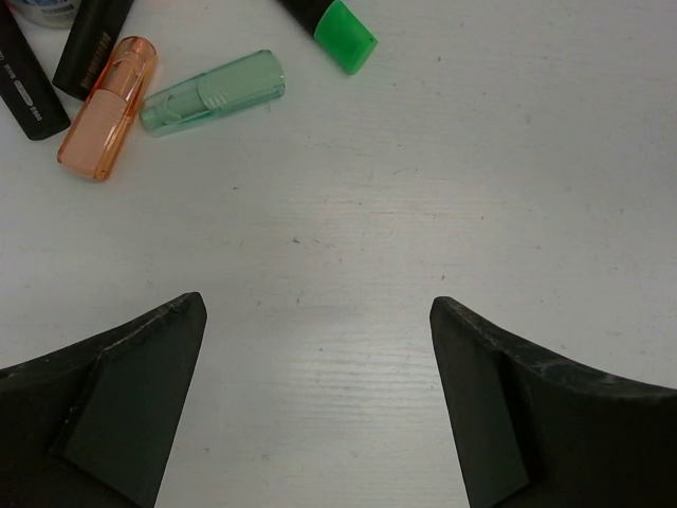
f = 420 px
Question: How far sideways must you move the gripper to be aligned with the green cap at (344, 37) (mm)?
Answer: 12 to the right

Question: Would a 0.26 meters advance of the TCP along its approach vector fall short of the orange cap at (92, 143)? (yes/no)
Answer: No

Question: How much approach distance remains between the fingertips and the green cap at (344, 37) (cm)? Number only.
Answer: 16.4

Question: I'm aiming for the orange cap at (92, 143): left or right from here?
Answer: left

